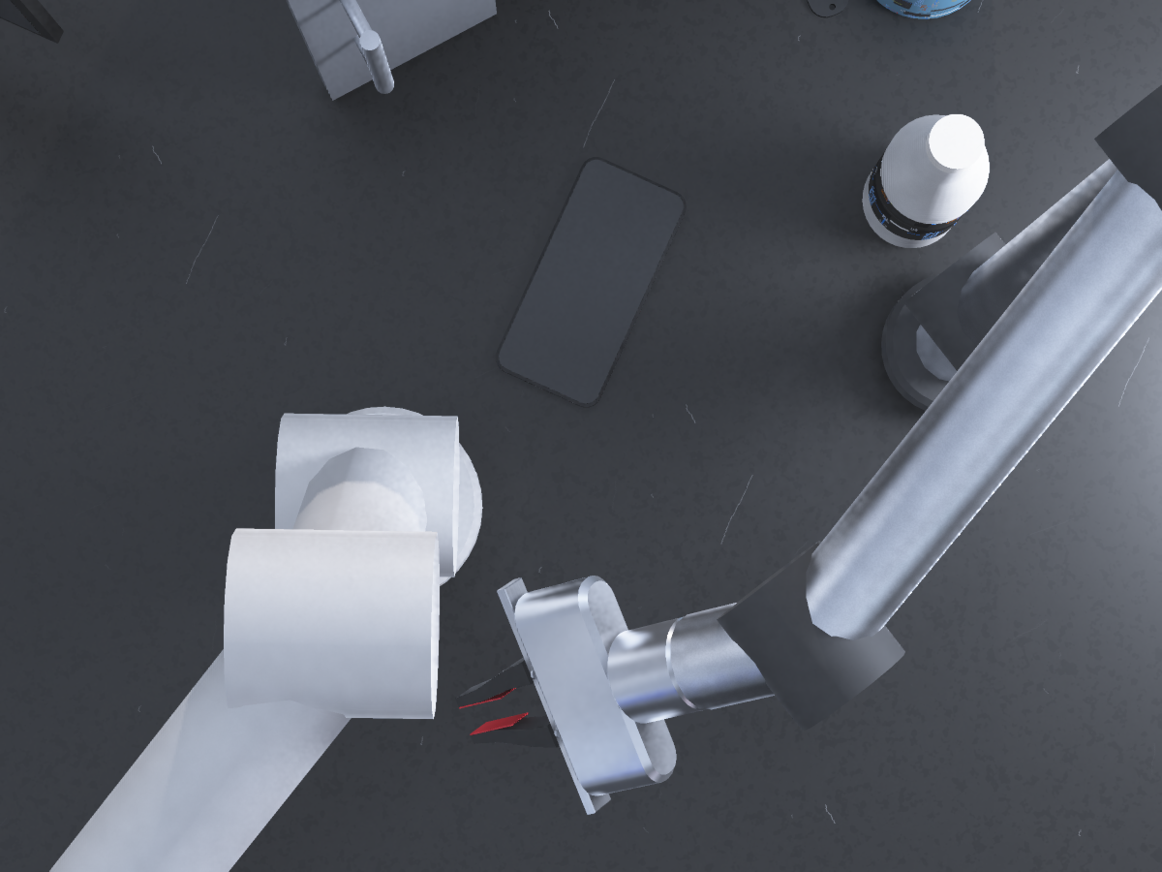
Which one's further back, the bottle at (926,179) or pixel (420,634)?
Answer: the bottle at (926,179)
In the actual world, pixel (222,482) is how far from the bottle at (926,179), in meters? Roughly is fine.
Answer: around 0.5 meters
Is pixel (433,518) less than 0.9 meters out from the lens? True or false?
Answer: false
How much distance separates the camera from pixel (610,360), in meters? Roughly is fine.
Answer: around 1.9 meters
